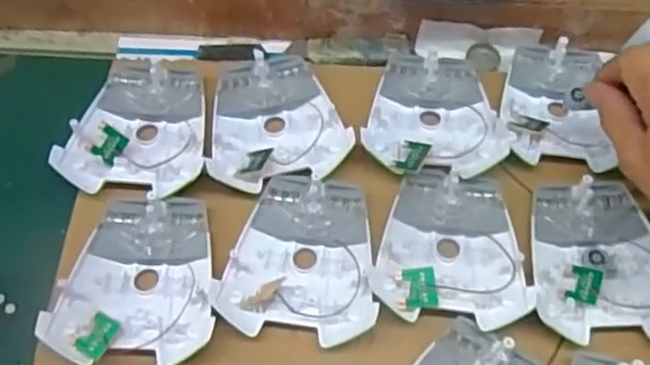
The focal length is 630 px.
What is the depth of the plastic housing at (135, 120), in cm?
46.0
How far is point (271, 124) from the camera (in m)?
0.460
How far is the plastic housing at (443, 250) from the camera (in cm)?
42.2
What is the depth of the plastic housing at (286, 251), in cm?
41.7
